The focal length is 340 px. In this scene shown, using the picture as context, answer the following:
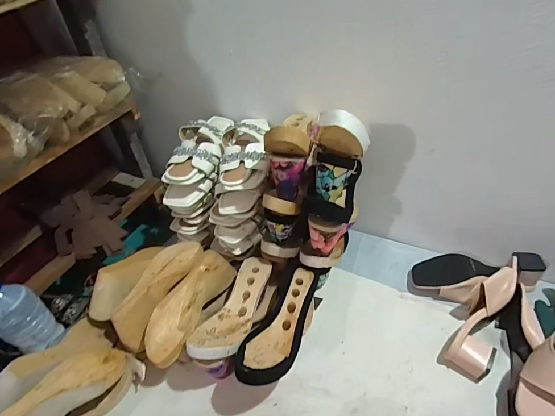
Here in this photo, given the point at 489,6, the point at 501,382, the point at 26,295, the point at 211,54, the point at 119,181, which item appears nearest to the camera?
the point at 489,6

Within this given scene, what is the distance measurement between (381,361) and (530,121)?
474mm

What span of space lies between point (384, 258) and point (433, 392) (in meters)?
0.299

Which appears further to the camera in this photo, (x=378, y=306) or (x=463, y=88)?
(x=378, y=306)

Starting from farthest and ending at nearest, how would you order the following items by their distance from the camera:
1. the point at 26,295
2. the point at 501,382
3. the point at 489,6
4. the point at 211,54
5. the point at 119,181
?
the point at 119,181 → the point at 211,54 → the point at 26,295 → the point at 501,382 → the point at 489,6

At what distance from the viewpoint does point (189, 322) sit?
1.881ft

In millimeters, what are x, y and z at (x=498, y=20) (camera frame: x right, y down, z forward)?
(331, -280, 505)

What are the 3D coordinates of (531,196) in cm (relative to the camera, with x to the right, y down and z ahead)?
(45.9, -2.0, 61.2)

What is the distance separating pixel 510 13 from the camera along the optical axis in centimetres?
49.2

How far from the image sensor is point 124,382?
1.936 ft

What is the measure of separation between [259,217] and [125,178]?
56.6cm

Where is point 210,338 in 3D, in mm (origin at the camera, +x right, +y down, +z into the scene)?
(-109, 211, 547)

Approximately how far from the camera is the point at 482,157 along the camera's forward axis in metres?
0.612

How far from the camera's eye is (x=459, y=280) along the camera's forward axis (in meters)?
0.679

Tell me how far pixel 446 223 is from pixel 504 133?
22.3cm

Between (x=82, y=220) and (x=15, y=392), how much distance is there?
44.6cm

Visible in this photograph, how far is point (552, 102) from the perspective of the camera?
0.513 meters

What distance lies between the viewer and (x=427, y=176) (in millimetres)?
683

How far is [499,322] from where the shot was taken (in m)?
0.637

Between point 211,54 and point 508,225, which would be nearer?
point 508,225

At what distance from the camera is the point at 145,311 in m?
0.617

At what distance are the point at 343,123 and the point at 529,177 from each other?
374 mm

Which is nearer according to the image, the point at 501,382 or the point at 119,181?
the point at 501,382
